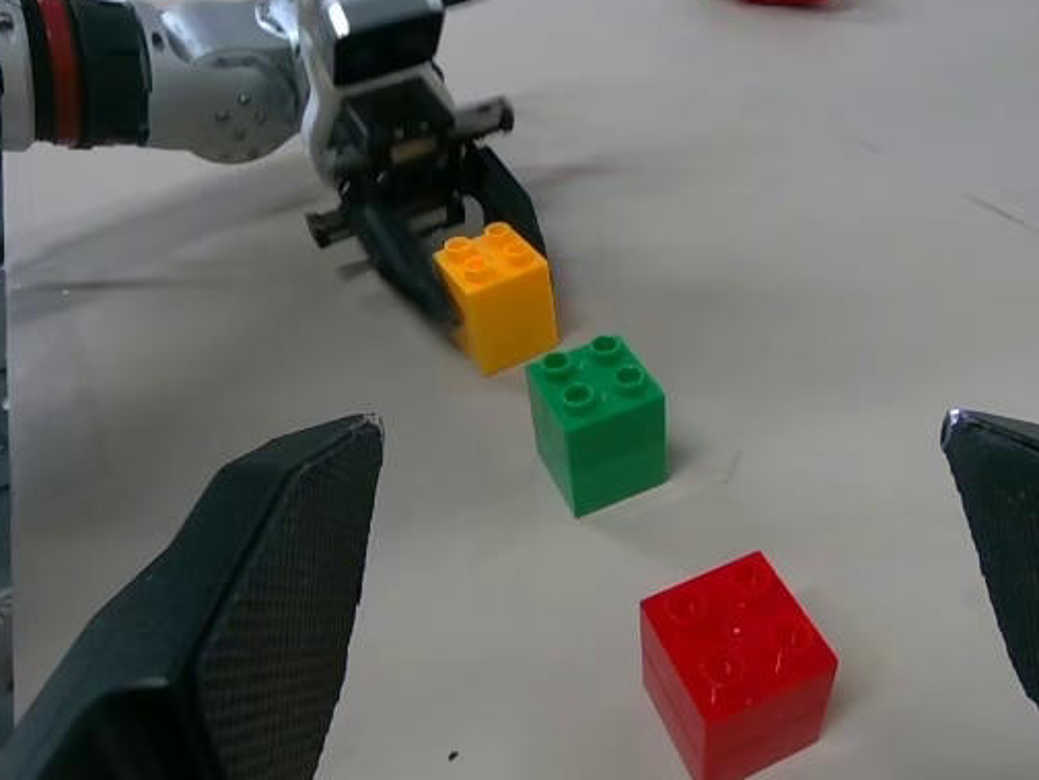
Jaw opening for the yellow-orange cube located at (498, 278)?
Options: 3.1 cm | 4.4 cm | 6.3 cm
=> 3.1 cm
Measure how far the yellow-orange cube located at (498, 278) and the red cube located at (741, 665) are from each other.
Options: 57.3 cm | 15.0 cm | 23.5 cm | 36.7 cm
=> 15.0 cm
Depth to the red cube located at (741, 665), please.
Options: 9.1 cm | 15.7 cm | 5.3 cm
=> 15.7 cm
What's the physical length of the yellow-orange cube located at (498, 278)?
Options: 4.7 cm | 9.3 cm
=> 4.7 cm
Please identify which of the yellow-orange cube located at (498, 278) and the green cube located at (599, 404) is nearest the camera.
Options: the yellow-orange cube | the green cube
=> the green cube
